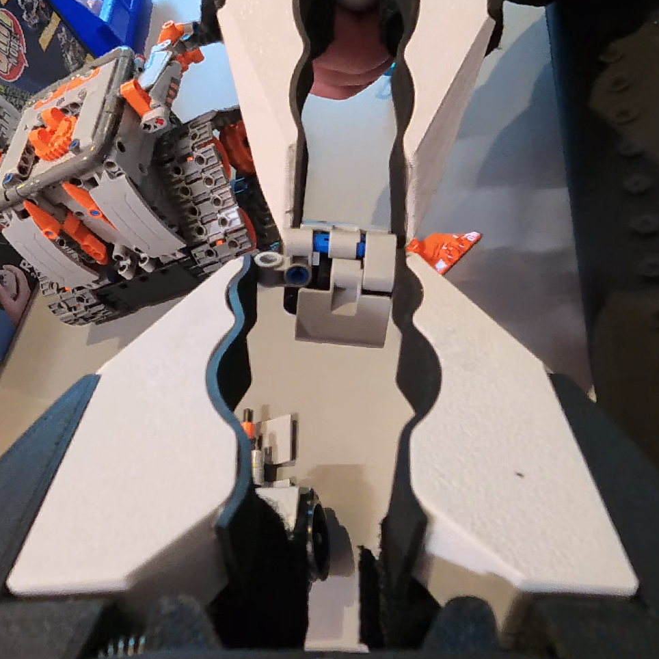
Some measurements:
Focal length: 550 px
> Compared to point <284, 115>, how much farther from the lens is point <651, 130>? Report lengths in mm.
106 mm.
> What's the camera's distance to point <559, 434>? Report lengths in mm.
82 mm.
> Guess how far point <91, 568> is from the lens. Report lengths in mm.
64 mm.
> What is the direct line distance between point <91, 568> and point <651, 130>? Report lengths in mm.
276 mm.
